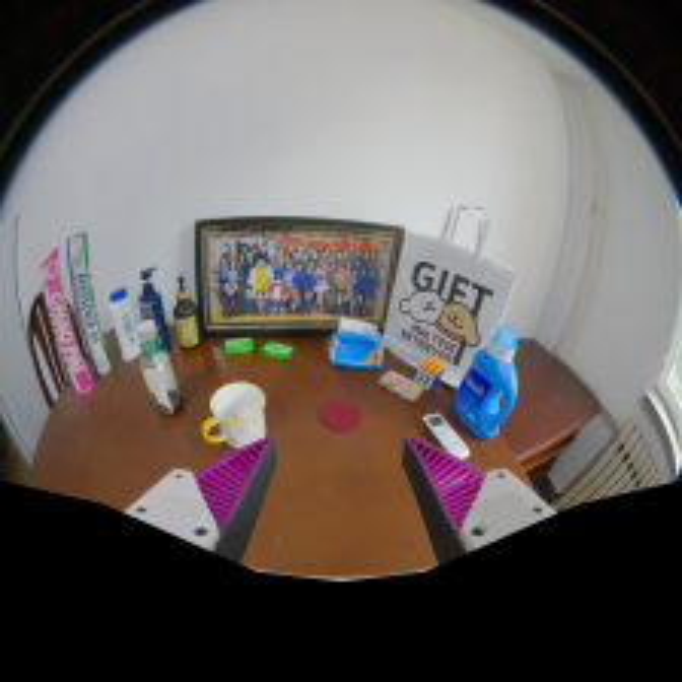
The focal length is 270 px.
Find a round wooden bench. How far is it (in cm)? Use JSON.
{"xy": [336, 503], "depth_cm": 36.7}
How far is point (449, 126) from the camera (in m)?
0.608
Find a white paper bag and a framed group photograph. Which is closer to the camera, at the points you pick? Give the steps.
White paper bag: at (452, 299), depth ≈ 59.2 cm
Framed group photograph: at (299, 272), depth ≈ 73.0 cm
Compare the depths: 59.2 < 73.0
Answer: white paper bag
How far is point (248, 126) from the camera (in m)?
0.518
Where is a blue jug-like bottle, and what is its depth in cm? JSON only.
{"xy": [485, 382], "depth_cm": 48.7}
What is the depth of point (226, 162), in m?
0.567
